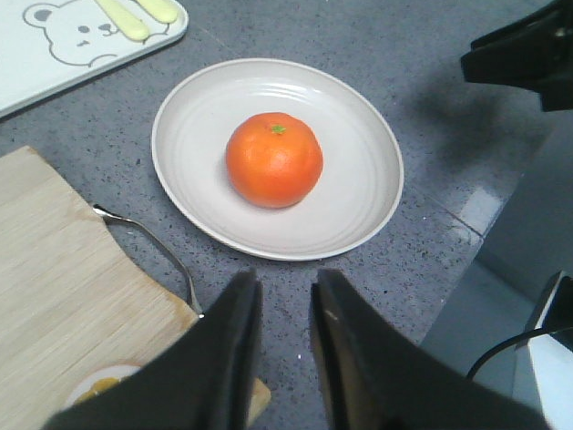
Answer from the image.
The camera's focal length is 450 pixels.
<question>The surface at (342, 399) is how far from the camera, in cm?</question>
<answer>8.5 centimeters</answer>
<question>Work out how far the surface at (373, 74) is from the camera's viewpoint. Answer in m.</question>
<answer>0.462 meters</answer>
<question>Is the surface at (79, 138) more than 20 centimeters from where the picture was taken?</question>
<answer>Yes</answer>
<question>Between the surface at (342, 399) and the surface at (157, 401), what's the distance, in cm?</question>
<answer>3.7 centimeters</answer>
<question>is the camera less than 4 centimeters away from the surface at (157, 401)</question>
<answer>No</answer>
